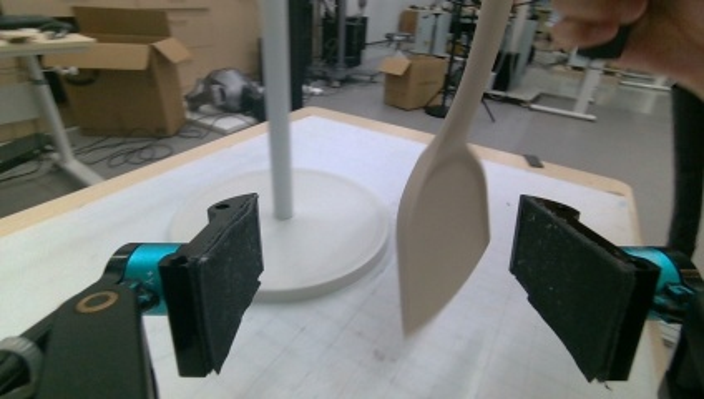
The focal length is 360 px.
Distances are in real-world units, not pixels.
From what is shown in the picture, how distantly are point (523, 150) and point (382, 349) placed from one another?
8.372ft

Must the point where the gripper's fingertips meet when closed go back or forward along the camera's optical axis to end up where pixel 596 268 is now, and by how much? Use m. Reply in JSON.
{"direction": "back", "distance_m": 0.043}

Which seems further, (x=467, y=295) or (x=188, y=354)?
(x=467, y=295)

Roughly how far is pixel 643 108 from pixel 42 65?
4.726m

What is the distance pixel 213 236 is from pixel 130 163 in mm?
1999

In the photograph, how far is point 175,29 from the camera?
2.330 m

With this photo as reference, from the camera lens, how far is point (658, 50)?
215 mm

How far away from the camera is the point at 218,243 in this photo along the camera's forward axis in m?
0.075

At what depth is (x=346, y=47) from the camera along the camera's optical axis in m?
3.682

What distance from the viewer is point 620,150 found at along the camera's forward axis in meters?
2.568

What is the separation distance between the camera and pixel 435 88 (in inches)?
118.87

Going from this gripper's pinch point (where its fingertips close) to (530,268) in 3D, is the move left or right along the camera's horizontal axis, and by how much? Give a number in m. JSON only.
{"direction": "right", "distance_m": 0.036}

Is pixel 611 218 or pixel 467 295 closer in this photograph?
pixel 467 295

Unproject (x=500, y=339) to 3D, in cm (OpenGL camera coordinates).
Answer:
(10.7, -10.1, -25.4)

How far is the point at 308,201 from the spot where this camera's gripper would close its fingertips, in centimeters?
27.1

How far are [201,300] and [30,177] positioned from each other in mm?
2073

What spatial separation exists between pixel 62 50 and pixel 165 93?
0.826m

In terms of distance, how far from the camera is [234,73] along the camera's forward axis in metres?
2.321

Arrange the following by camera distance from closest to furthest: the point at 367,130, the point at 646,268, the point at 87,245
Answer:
the point at 646,268
the point at 87,245
the point at 367,130

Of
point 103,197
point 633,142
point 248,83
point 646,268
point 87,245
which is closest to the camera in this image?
point 646,268

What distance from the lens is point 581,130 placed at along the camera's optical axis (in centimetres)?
291.8

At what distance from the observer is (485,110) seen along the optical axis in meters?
3.246

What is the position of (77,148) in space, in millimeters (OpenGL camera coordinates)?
(-1429, 258, -1866)

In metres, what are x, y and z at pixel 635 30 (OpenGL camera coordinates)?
(0.171, 0.100, -0.214)

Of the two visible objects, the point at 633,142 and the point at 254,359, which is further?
the point at 633,142

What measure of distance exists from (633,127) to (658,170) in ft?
3.376

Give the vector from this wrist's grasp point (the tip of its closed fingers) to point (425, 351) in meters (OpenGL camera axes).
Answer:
(0.040, -0.097, -0.129)
